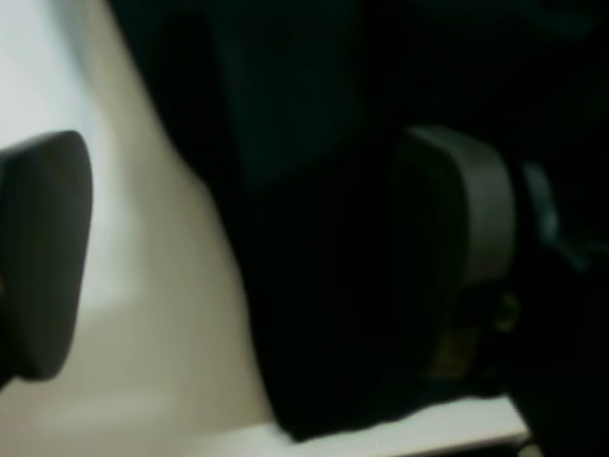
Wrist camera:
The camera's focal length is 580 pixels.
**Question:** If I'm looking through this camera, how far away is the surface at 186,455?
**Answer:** 0.141 m

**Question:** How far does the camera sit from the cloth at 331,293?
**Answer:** 0.119 m

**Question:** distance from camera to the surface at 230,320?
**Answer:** 0.132 m

